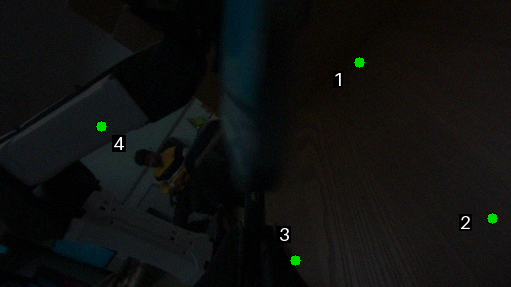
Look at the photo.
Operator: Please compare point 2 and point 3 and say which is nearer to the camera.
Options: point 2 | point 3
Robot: point 2
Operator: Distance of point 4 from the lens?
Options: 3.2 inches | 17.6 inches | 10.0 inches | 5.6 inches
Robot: 10.0 inches
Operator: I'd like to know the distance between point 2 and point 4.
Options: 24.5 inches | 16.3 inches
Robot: 16.3 inches
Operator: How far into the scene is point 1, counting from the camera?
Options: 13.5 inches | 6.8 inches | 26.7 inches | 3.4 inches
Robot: 26.7 inches
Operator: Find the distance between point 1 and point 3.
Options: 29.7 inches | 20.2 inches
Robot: 20.2 inches
